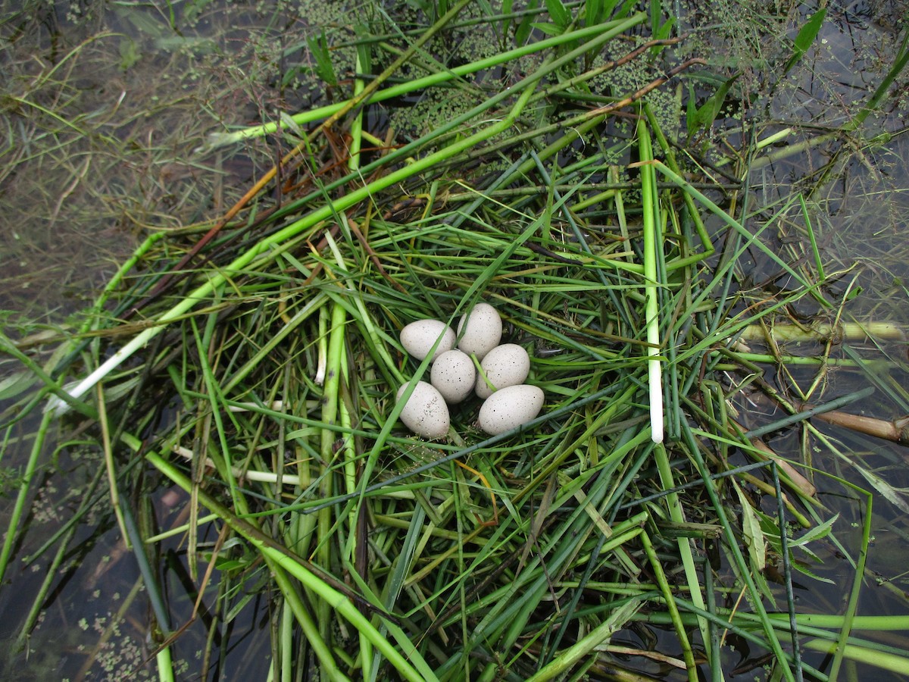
<question>Give the range difference of the narrow green leaf near (806, 37) relative to the green leaf near (751, 532).
[A] 13.0 inches [B] 7.4 inches [C] 4.3 inches [D] 22.7 inches</question>
<answer>[C] 4.3 inches</answer>
<question>Give the range difference of the spot at pixel (79, 279) relative to the speckled egg near (510, 408).
[A] 3.6 inches [B] 2.5 inches</question>
<answer>[A] 3.6 inches</answer>
<question>Give the range difference of the spot at pixel (67, 31) relative to the spot at pixel (103, 493).
[A] 4.8 inches [B] 26.1 inches [C] 14.9 inches [D] 8.5 inches</question>
<answer>[A] 4.8 inches</answer>
<question>At what distance from the camera does the egg clutch near (466, 376) appear?
[A] 18.5 inches [B] 12.0 inches [C] 28.5 inches</question>
<answer>[A] 18.5 inches</answer>
<question>Tell me the distance from the camera to the spot at pixel (451, 238).
[A] 14.6 inches [B] 20.6 inches</question>
<answer>[B] 20.6 inches</answer>
